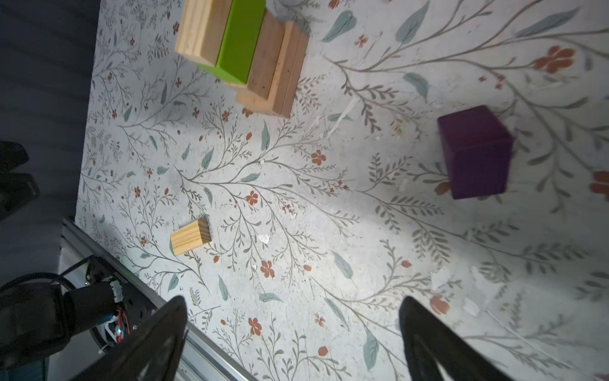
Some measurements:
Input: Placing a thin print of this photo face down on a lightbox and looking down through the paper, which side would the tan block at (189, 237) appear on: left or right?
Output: right
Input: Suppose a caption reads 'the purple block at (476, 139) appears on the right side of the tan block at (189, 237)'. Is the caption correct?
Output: yes
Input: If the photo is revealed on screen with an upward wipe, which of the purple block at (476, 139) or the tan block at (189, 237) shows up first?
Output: the tan block
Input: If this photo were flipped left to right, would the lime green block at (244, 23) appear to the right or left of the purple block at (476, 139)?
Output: right
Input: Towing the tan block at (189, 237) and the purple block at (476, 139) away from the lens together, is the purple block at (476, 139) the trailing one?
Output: yes
